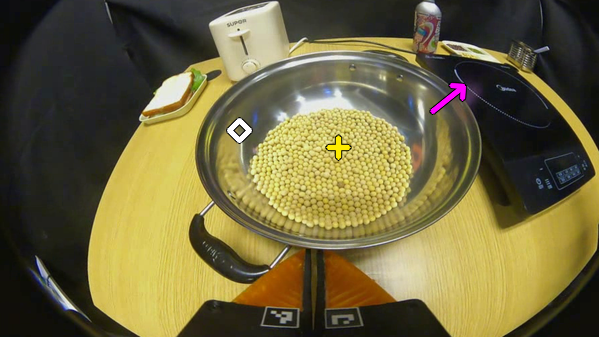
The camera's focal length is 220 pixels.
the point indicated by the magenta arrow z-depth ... 0.210 m
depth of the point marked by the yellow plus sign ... 0.219 m
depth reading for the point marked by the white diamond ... 0.219 m
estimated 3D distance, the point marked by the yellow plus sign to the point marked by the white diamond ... 0.106 m
